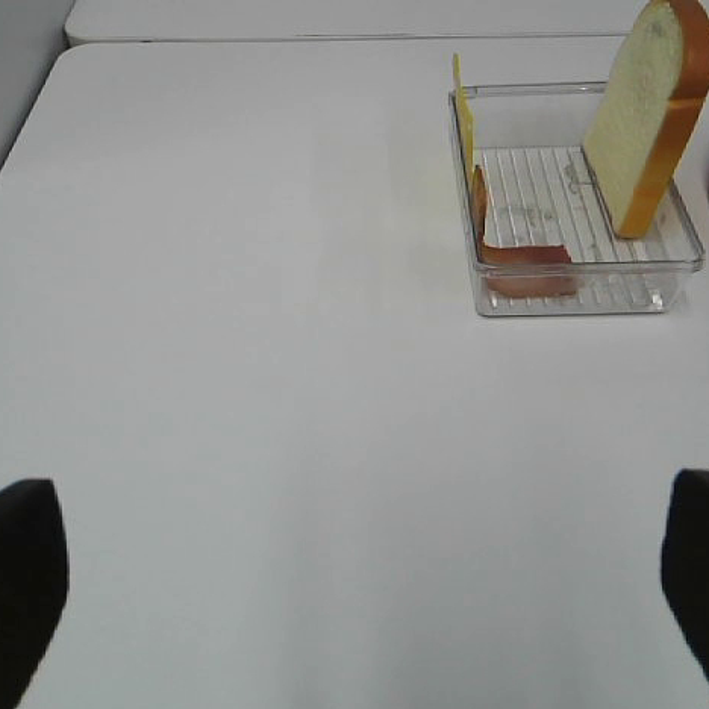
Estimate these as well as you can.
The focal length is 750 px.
Operator: Advance the TCP 300 millimetres along its approach direction: would it remain short of the top bread slice near (664, 67)?
Robot: Yes
Operator: Which direction, left or right, aligns the end effector with the top bread slice near (664, 67)?
Robot: right
Operator: How much up or down, in gripper terms, separates the jaws' aim from the top bread slice near (664, 67)? Use mm. Leave out the unit. Positive means down.
Robot: -59
